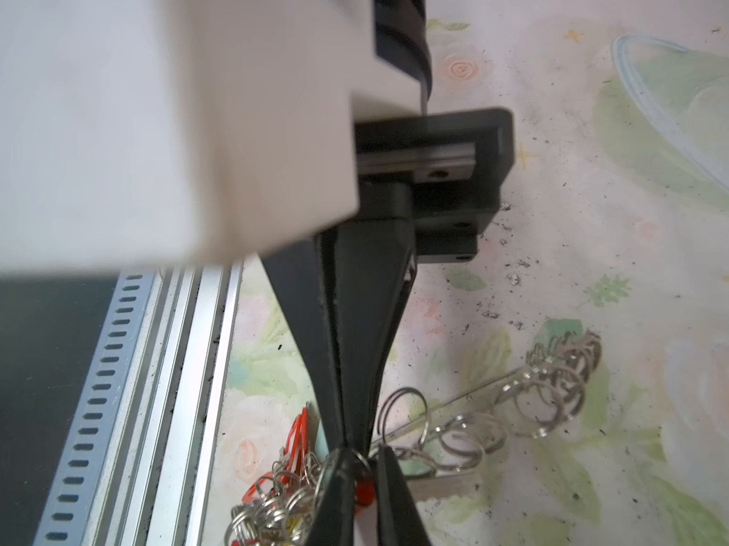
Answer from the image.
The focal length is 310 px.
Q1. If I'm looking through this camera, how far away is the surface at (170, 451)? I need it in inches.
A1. 9.2 inches

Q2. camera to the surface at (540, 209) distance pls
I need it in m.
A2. 0.279 metres

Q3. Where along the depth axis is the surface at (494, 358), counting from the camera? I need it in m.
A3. 0.229 metres

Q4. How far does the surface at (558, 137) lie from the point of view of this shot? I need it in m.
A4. 0.311 metres

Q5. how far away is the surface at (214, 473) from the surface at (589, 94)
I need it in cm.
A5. 48.0 centimetres

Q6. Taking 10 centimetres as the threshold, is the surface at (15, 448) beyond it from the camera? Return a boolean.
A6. true

